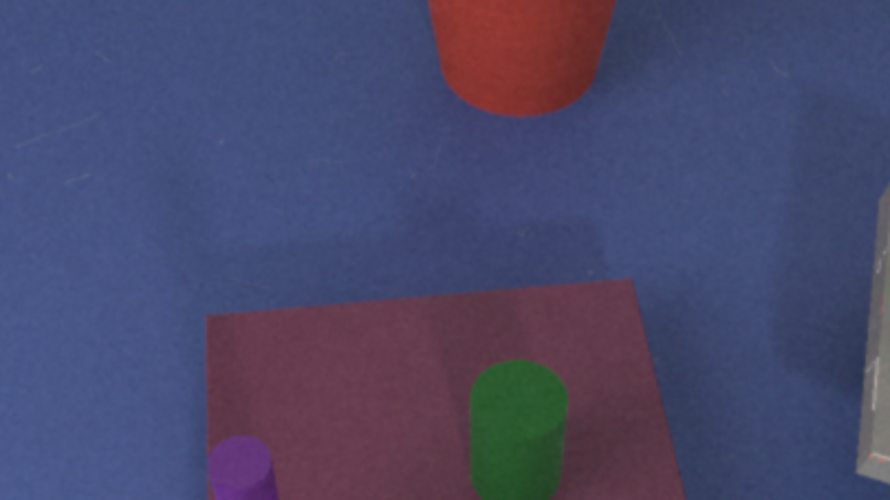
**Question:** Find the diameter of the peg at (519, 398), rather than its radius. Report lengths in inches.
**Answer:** approx. 1 in

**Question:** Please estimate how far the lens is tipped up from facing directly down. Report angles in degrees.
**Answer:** approx. 42 degrees

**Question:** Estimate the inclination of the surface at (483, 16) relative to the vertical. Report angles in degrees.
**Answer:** approx. 8 degrees

